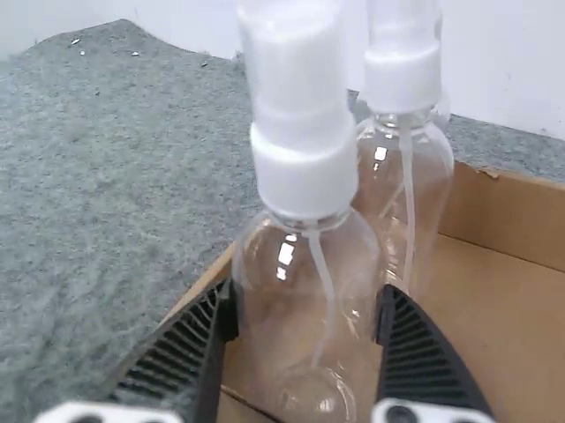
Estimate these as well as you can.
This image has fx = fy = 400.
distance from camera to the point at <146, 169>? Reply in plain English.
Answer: It's roughly 29.2 cm from the lens.
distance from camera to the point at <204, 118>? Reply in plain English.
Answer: It's roughly 34.4 cm from the lens.
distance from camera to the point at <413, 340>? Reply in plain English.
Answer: It's roughly 9.7 cm from the lens.
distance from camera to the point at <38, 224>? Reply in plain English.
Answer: It's roughly 25.3 cm from the lens.
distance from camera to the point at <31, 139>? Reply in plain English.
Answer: It's roughly 33.0 cm from the lens.
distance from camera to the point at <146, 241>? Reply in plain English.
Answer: It's roughly 23.7 cm from the lens.
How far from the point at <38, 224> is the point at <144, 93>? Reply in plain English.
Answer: Around 17.8 cm, point to point.
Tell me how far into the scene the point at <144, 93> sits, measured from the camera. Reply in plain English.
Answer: 38.2 cm from the camera.
